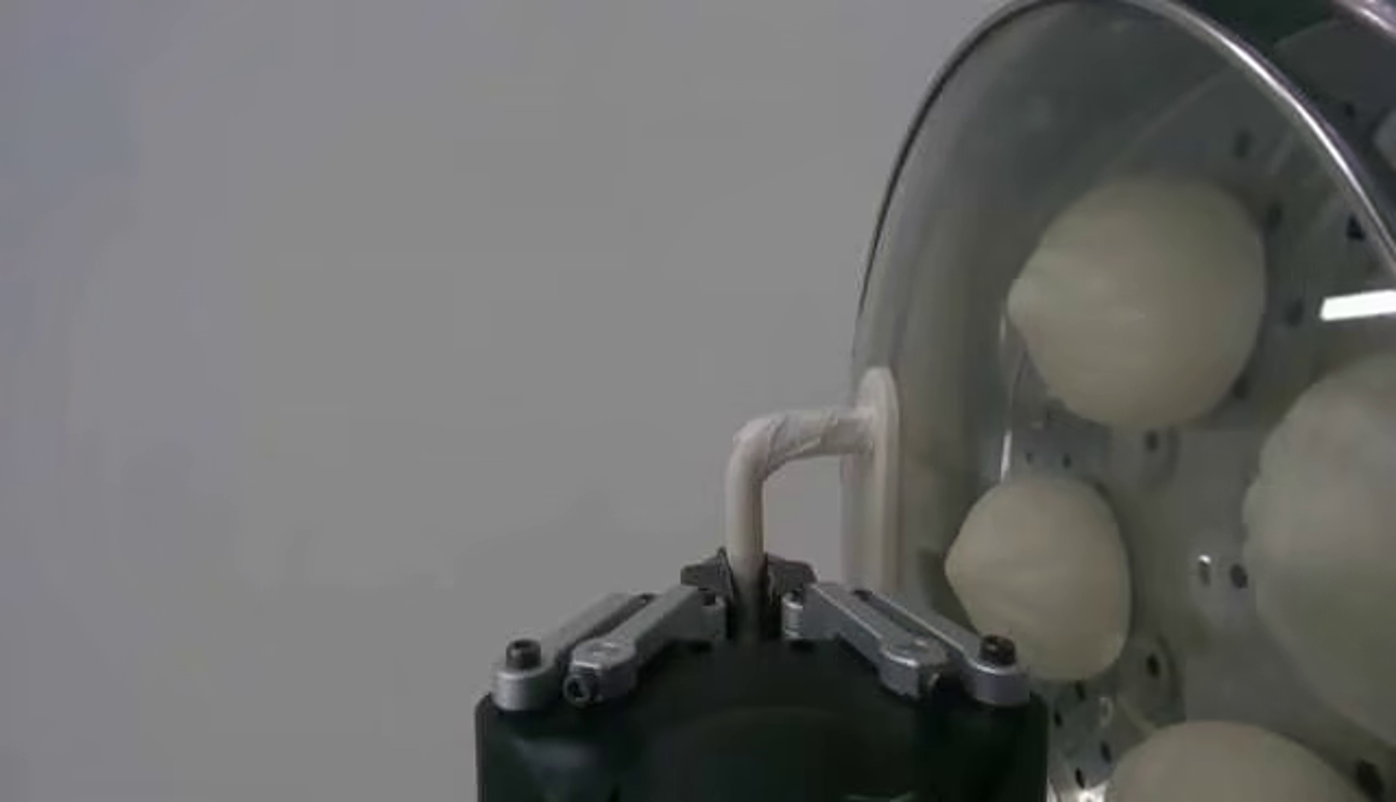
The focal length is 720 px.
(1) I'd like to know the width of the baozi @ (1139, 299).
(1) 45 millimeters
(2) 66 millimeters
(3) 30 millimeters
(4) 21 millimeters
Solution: 2
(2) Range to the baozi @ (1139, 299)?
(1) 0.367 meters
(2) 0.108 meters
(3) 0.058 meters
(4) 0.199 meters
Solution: 4
